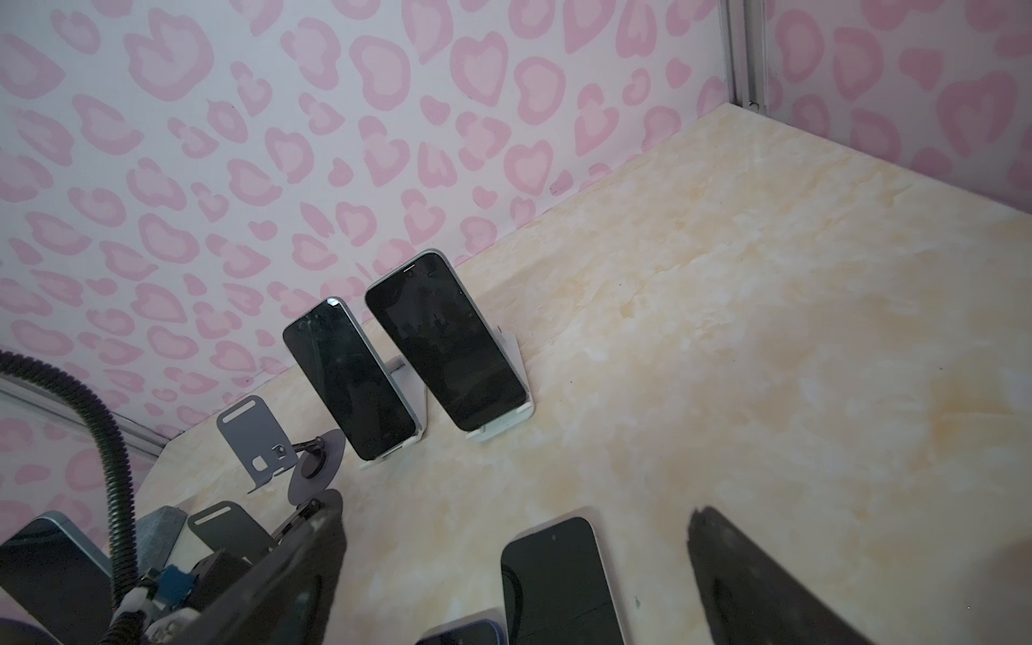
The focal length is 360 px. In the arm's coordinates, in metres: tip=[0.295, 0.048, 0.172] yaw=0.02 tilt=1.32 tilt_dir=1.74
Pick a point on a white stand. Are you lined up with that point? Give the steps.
White stand: at (492, 428)
Spot straight below the gripper: (664, 636)
Gap right in the image ≈ -0.105 m
Gap up in the image ≈ 0.141 m
Image right, in the arm's axes = (cos(yaw), sin(yaw)) = (cos(0.02), sin(0.02)) = (1.000, 0.020)
Image up, in the arm's axes = (-sin(yaw), cos(yaw)) = (-0.020, 1.000)
Move = gap right × image right + gap up × image up = -0.105 × (1.000, 0.020) + 0.141 × (-0.020, 1.000) = (-0.108, 0.139) m
Goal = tip + move = (0.295, 0.048) + (-0.108, 0.139) = (0.187, 0.187) m
Distance to move = √((-0.108)² + 0.139²) = 0.176 m
Lined up (within 0.02 m)? 0.176 ≥ 0.02, so no
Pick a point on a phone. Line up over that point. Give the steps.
Phone: at (424, 310)
Spot straight below the gripper: (664, 636)
Gap right in the image ≈ -0.101 m
Gap up in the image ≈ 0.177 m
Image right, in the arm's axes = (cos(yaw), sin(yaw)) = (cos(0.02), sin(0.02)) = (1.000, 0.020)
Image up, in the arm's axes = (-sin(yaw), cos(yaw)) = (-0.020, 1.000)
Move = gap right × image right + gap up × image up = -0.101 × (1.000, 0.020) + 0.177 × (-0.020, 1.000) = (-0.105, 0.175) m
Goal = tip + move = (0.295, 0.048) + (-0.105, 0.175) = (0.190, 0.223) m
Distance to move = √((-0.105)² + 0.175²) = 0.204 m
Lined up before the move (within 0.02 m)? 0.204 ≥ 0.02, so no
